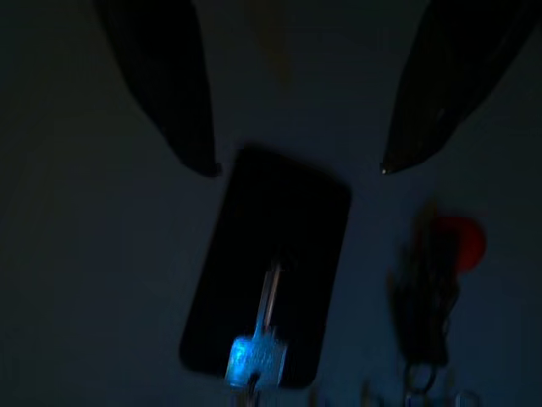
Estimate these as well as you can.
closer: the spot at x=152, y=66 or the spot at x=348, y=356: spot at x=152, y=66
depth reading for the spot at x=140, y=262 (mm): 139
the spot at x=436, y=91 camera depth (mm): 76
